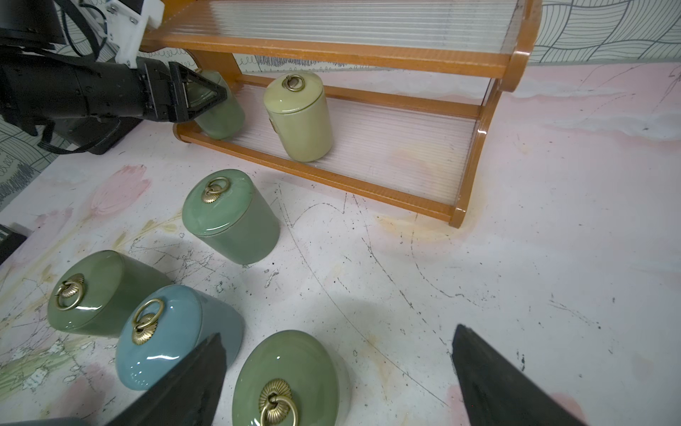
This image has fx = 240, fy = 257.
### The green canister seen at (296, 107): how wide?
7.5 centimetres.

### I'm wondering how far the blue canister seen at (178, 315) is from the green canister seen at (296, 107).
23.0 centimetres.

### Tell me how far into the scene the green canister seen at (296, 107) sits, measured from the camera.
28.5 centimetres.

